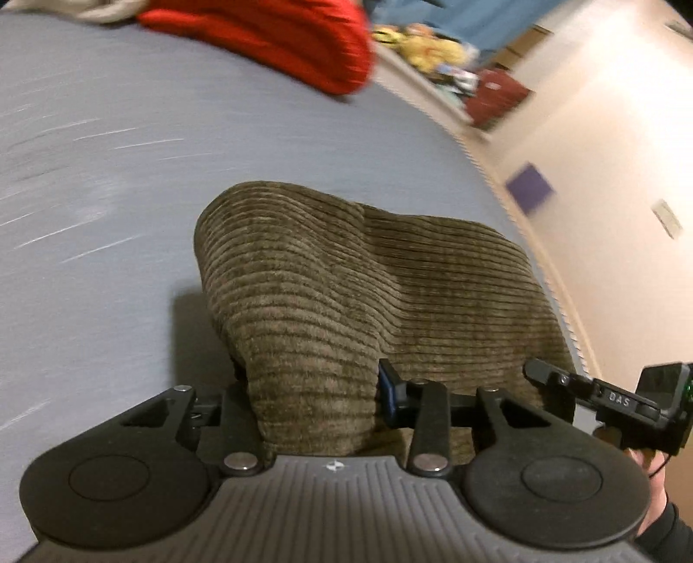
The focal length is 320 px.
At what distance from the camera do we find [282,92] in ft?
1.93

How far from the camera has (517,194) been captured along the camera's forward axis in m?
1.38

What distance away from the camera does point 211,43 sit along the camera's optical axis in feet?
1.73

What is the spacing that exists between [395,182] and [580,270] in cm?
120.2

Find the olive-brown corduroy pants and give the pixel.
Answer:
(346, 303)

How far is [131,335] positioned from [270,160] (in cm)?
31.5

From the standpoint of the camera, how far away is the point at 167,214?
0.28 metres

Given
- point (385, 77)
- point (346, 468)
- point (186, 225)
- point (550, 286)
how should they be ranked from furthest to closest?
point (385, 77)
point (550, 286)
point (186, 225)
point (346, 468)

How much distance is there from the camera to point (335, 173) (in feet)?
1.66

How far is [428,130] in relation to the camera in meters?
1.17

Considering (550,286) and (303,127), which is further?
(550,286)

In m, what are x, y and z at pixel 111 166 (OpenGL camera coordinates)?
(-0.235, 0.130, -0.258)

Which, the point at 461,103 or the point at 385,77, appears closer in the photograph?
the point at 385,77

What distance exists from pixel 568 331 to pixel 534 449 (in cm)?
112.8

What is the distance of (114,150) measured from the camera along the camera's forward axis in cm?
26.9

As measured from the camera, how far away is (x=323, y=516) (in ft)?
0.15

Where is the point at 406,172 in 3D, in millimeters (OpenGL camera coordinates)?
(157, 274, -703)

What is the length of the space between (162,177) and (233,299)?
26.7 cm
